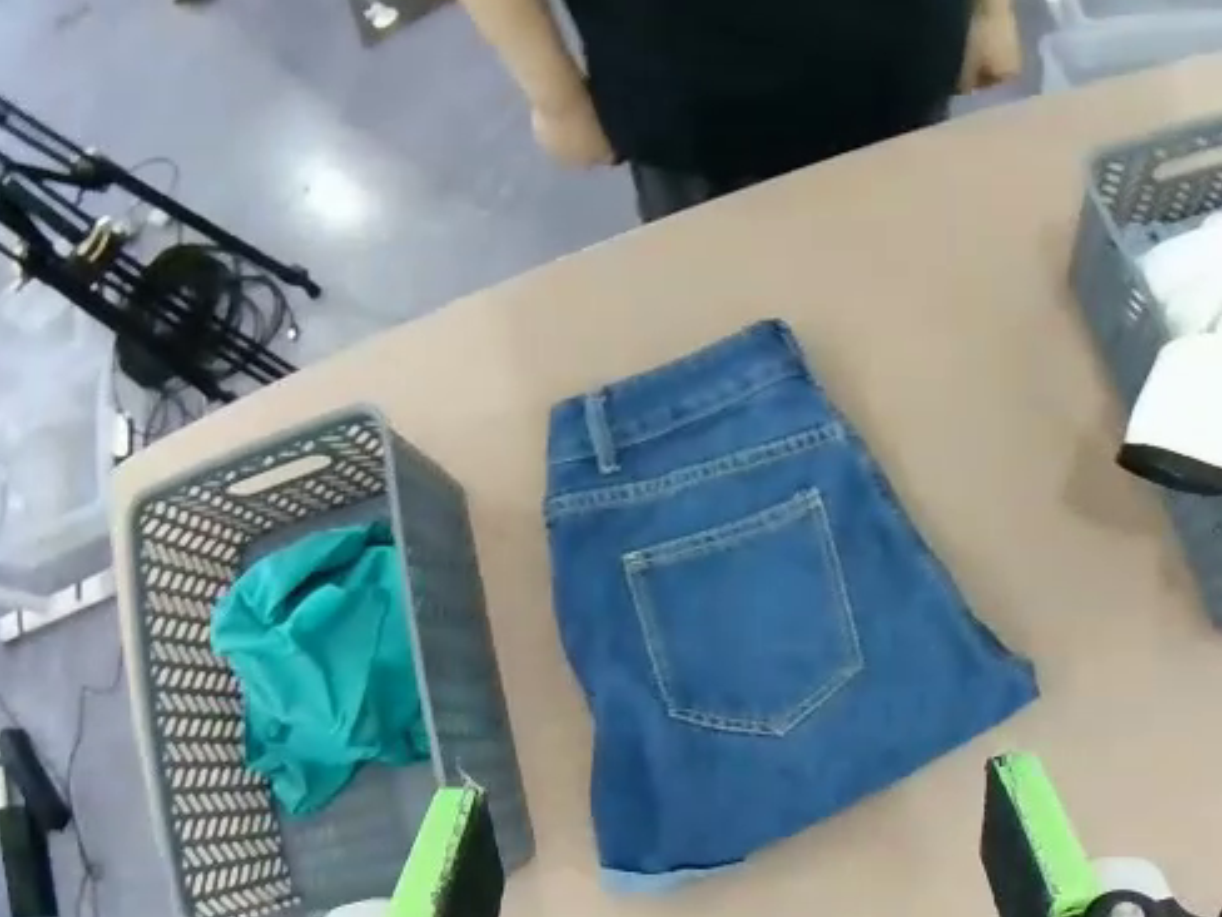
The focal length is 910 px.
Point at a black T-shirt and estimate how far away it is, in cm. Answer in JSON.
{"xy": [770, 33], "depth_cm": 61.2}
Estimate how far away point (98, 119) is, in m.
2.079
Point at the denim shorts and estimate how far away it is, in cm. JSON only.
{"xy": [775, 647], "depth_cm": 53.9}
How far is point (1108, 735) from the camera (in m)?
0.510
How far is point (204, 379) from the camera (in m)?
1.654
